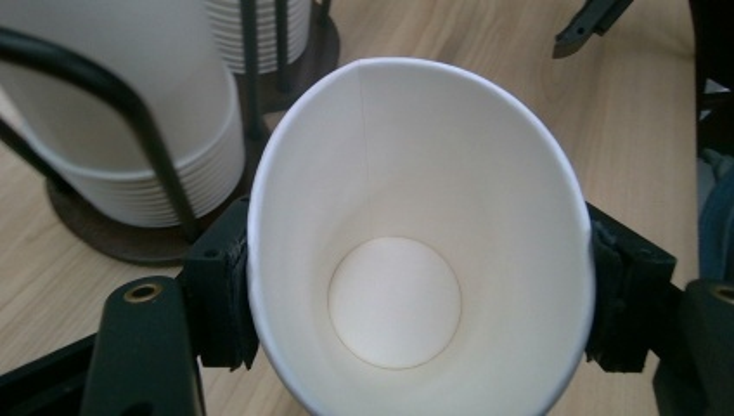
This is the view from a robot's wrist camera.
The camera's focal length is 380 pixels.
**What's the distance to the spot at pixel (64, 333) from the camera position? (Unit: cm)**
16.0 cm

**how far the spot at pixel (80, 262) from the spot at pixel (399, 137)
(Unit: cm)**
16.7 cm

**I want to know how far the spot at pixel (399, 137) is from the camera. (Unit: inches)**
3.7 in

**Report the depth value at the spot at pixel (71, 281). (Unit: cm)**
16.9 cm

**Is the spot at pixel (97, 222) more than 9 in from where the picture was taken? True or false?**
false

